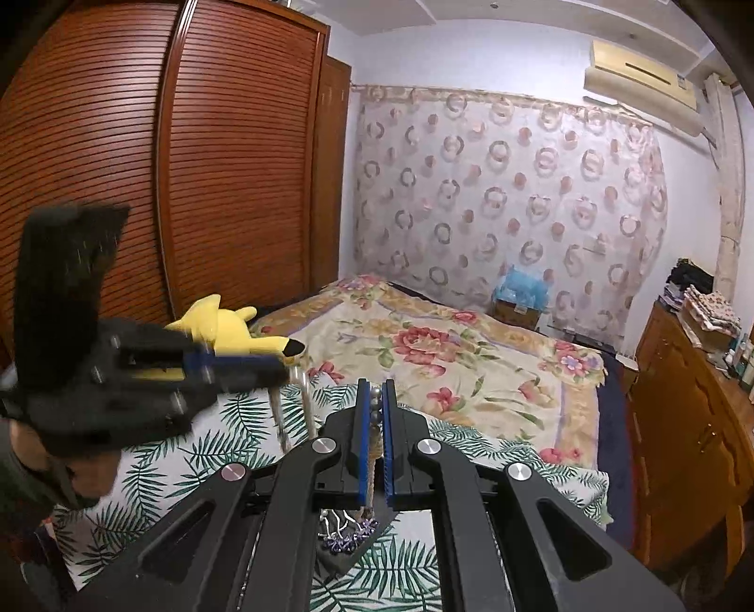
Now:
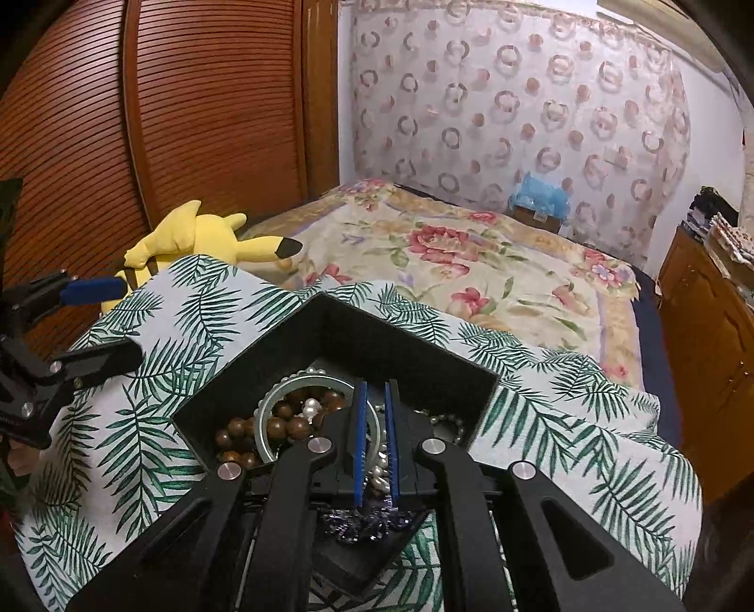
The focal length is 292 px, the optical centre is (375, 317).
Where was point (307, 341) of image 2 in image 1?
hidden
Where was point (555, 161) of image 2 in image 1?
[537, 253]
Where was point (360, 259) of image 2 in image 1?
[352, 358]
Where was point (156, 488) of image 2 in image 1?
hidden
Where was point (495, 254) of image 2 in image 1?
[470, 354]
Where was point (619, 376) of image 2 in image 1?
[573, 458]
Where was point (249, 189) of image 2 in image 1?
[259, 280]
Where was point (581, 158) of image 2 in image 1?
[562, 248]
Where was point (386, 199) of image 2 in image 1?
[379, 297]
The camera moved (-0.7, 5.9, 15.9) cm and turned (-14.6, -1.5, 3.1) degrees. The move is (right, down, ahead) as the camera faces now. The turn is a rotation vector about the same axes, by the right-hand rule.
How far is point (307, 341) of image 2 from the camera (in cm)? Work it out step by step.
Same point in image 1: hidden, so can't triangulate
Estimated depth ≈ 19.7 cm
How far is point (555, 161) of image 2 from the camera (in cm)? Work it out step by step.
Same point in image 1: (537, 253)
Lens distortion: too large to triangulate
Estimated depth ≈ 131.8 cm
